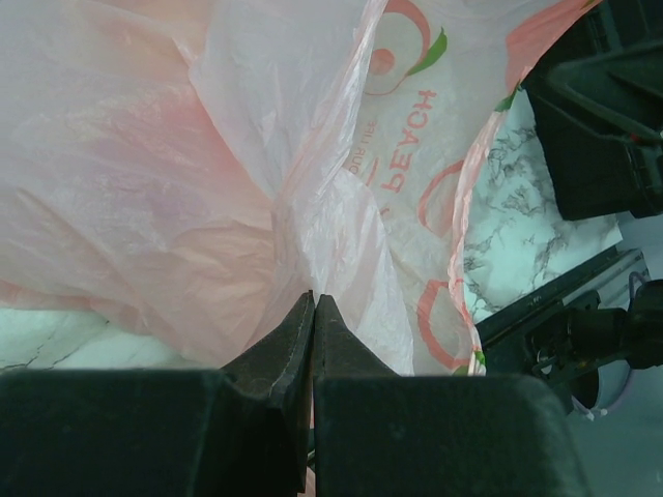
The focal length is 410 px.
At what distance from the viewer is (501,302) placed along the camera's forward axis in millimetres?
465

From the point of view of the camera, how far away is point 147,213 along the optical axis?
0.864 feet

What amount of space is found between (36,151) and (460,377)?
11.20 inches

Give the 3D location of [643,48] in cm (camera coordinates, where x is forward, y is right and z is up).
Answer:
(26.2, 20.2, 13.4)

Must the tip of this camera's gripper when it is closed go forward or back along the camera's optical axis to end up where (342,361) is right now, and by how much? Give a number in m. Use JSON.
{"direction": "back", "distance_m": 0.064}

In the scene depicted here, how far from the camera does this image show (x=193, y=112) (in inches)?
11.36

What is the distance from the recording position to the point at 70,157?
0.25 metres

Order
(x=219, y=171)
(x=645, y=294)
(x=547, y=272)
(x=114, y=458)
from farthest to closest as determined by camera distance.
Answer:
(x=547, y=272)
(x=645, y=294)
(x=219, y=171)
(x=114, y=458)

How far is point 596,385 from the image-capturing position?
0.55 m

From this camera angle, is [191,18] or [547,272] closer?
[191,18]

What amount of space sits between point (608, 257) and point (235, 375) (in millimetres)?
738

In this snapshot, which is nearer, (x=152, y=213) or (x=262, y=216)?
(x=152, y=213)

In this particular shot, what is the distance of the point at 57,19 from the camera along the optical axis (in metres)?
0.26

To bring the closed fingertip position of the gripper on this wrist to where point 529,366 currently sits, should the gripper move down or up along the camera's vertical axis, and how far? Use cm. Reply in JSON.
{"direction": "down", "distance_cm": 11.3}

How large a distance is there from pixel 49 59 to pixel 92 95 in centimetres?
3.0

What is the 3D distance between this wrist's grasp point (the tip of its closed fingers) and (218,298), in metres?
0.14

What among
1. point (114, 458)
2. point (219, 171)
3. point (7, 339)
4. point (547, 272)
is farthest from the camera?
point (547, 272)

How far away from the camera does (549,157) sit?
0.58 meters

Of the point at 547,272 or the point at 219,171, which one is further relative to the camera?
the point at 547,272

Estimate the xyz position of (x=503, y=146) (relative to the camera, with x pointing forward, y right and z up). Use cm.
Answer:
(52.8, 22.2, 14.0)

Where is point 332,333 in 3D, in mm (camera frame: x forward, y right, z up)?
(103, -1, -20)

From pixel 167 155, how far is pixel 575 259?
1.843ft

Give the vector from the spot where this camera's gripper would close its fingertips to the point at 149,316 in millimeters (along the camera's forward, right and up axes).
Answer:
(104, -109, -21)

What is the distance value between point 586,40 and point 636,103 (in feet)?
1.00

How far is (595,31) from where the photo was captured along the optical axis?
1.607ft

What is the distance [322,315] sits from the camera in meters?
0.12

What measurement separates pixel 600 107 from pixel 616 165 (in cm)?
28.4
